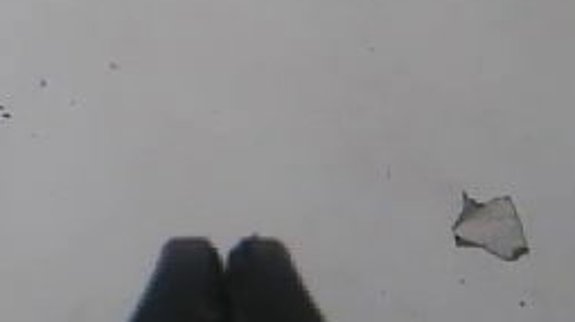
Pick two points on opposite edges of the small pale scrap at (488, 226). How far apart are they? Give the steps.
Physical size ≈ 1.9 cm
Endpoints: (454, 223), (521, 230)
Apparent size = √((521 - 454)² + (230 - 223)²) = 67 px
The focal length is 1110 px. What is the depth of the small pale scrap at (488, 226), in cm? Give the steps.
Depth = focal length × physical size / apparent size = 1110 × 1.9 / 67 = 31.5 cm
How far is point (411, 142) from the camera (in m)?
0.328
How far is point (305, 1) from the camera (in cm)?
36.7
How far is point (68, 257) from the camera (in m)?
0.284
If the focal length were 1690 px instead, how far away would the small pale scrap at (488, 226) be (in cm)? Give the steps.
Depth = focal length × physical size / apparent size = 1690 × 1.9 / 67 = 47.9 cm
